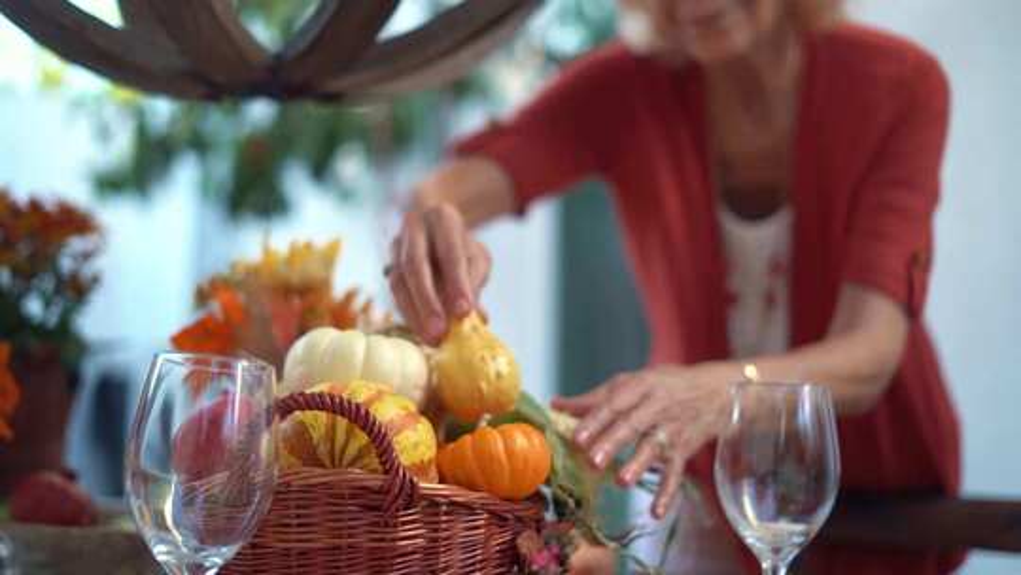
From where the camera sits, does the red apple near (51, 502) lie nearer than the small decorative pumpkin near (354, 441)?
No.
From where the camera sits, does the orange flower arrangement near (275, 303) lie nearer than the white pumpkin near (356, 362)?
No.
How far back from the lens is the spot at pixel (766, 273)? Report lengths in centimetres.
Depth: 195.3 cm.
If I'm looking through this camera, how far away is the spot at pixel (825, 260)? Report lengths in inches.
The spot at pixel (825, 260) sits about 74.3 in away.
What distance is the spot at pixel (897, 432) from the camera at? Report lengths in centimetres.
About 188.5 cm from the camera.
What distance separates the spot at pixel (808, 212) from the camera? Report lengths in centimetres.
Close to 190.0 cm.
